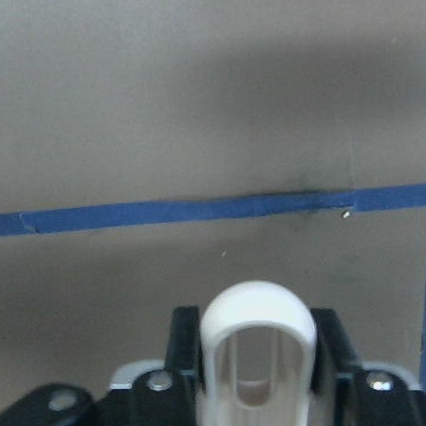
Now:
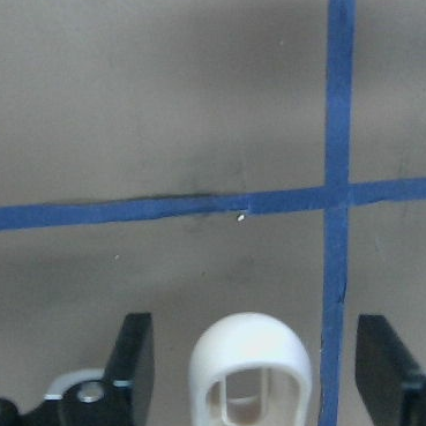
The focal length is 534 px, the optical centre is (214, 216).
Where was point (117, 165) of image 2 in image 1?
[228, 163]
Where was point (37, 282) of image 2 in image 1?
[146, 278]
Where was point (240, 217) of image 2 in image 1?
[346, 214]
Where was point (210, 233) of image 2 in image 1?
[315, 230]
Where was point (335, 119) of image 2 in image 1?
out of view
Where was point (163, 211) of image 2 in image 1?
[270, 208]
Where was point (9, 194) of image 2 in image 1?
[125, 191]
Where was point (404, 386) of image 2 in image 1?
on the gripper
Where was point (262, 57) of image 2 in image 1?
[374, 55]
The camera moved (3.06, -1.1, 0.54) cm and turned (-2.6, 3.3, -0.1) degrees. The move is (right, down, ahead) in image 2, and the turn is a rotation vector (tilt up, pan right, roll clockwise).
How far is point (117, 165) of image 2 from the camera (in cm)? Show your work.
Match in image 1: (228, 163)
Lens distortion: small
With the camera's turn undone = (228, 163) rotated by (2.6, -3.3, 0.1) degrees = (197, 138)
Parallax in x = 197 - 117 = 80 px
Pixels from centre = 197 - 214 = -17 px
Depth = (focal length * move right - pixels from centre * move ahead) / parallax = (534 * 3.06 - (-17) * 0.54) / 80 = (1634.04 - (-9.18)) / 80 = 1643.22 / 80 = 20.5 cm
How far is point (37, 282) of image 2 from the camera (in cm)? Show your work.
Match in image 1: (146, 278)
Lens distortion: small
With the camera's turn undone = (146, 278) rotated by (2.6, -3.3, 0.1) degrees = (115, 254)
Parallax in x = 115 - 37 = 78 px
Pixels from centre = 115 - 214 = -99 px
Depth = (focal length * move right - pixels from centre * move ahead) / parallax = (534 * 3.06 - (-99) * 0.54) / 78 = (1634.04 - (-53.46)) / 78 = 1687.5 / 78 = 21.6 cm
